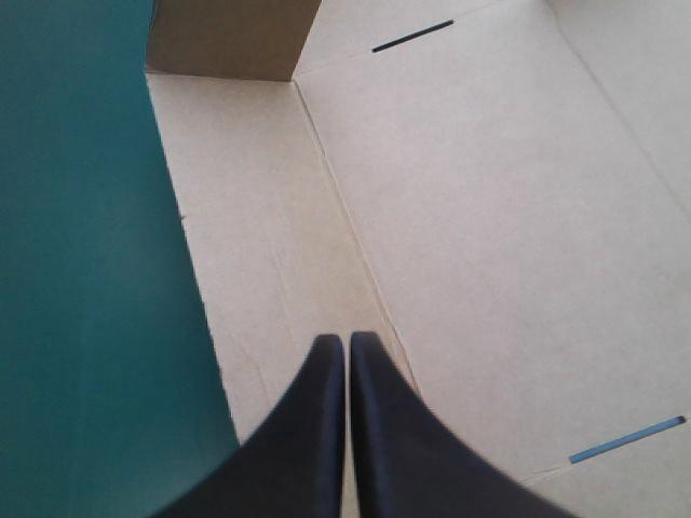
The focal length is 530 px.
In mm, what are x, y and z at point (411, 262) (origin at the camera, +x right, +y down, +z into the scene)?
(41, 18, 311)

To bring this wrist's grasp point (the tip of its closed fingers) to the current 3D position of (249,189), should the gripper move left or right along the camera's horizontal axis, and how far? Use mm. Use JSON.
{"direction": "left", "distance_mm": 55}

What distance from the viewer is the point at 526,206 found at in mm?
316

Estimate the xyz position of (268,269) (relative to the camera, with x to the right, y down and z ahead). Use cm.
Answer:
(-3.9, 2.0, 28.7)

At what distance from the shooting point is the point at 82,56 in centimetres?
40.8

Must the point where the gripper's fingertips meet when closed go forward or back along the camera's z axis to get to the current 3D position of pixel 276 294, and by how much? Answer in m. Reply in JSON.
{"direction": "forward", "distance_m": 0.160}

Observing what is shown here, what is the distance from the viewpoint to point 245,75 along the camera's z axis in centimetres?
35.5

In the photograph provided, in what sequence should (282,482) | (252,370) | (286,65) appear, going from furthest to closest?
(286,65)
(252,370)
(282,482)

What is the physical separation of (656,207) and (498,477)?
29.1cm

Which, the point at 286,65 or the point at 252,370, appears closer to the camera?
the point at 252,370

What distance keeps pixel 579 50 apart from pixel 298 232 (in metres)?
0.22

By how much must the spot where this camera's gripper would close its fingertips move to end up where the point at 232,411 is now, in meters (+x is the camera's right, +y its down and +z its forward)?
(-0.050, 0.048, 0.119)

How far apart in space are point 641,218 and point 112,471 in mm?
322

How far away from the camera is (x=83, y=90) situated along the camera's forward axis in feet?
1.29

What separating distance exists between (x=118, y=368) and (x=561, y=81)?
324 mm

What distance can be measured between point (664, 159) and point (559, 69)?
0.282ft

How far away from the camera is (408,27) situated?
380 mm

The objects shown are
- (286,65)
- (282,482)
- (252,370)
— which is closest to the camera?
(282,482)

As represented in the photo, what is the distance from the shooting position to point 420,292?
30.4cm

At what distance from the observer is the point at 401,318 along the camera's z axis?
299 millimetres

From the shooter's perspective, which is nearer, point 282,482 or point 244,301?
point 282,482

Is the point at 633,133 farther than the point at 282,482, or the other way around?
the point at 633,133

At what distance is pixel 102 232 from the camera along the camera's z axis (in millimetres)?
346

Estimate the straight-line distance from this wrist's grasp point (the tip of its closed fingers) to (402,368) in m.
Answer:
0.18

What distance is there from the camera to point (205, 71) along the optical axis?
13.41 inches

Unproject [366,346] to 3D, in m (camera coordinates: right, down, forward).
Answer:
(0.005, 0.023, 0.107)

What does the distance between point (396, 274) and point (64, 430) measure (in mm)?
205
